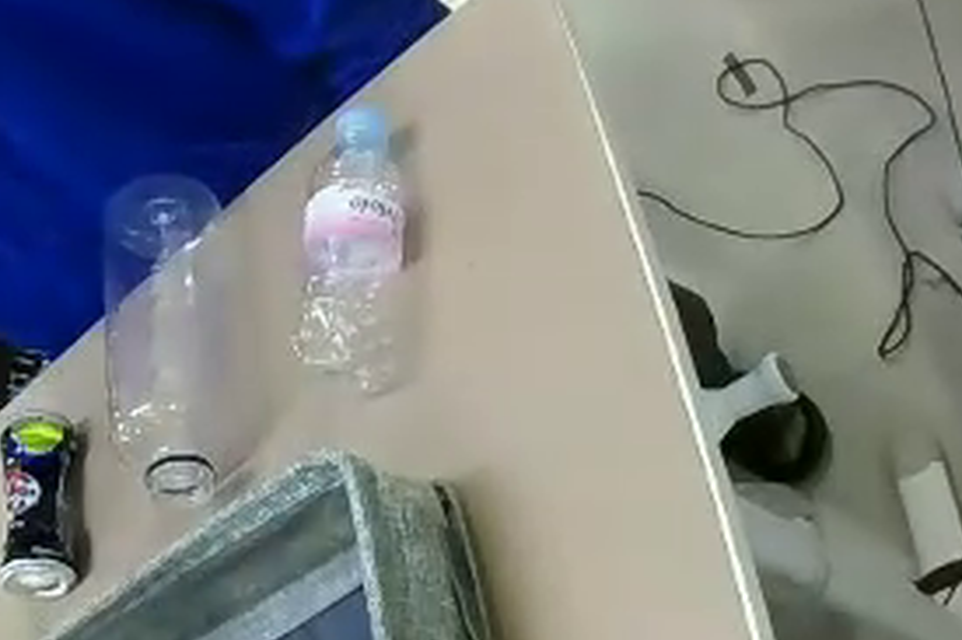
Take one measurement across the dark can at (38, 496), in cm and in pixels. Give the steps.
Physical span ≈ 13.4 cm
Edges: (38, 414), (38, 596)
Span in the image = 596 - 414 = 182 px
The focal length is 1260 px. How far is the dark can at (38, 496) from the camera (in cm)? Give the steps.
Depth = focal length × physical span / span in the image = 1260 × 13.4 / 182 = 92.8 cm
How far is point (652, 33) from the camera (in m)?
1.695
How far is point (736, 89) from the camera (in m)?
1.551
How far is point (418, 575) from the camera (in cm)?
55.3
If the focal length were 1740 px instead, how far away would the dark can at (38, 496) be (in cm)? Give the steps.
Depth = focal length × physical span / span in the image = 1740 × 13.4 / 182 = 128.1 cm
